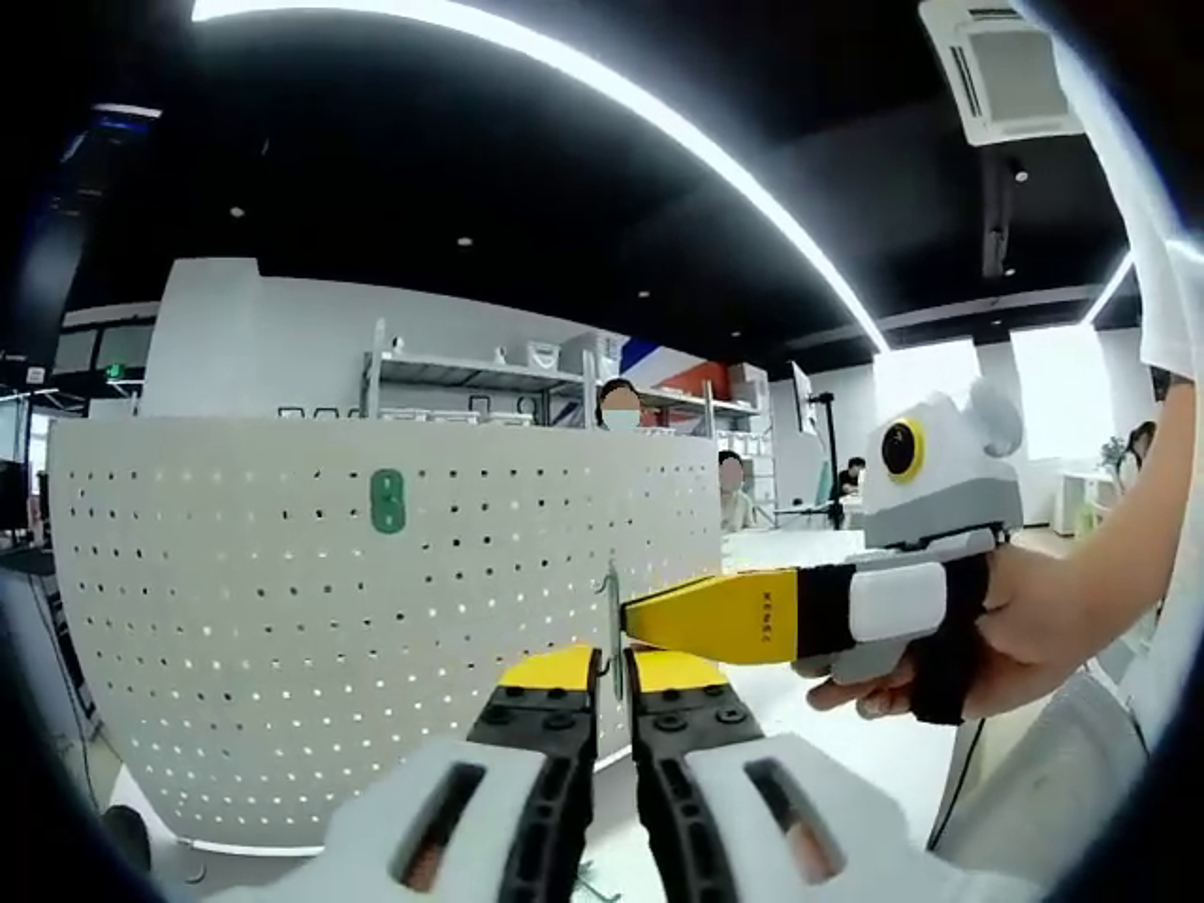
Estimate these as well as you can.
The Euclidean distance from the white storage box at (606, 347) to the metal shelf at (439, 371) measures 1.330 metres.
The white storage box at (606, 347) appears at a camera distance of 3.049 metres.
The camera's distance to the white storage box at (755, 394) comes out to 4.864 metres.
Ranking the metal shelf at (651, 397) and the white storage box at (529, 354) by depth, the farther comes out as the metal shelf.
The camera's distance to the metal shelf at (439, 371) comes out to 2.300 metres.
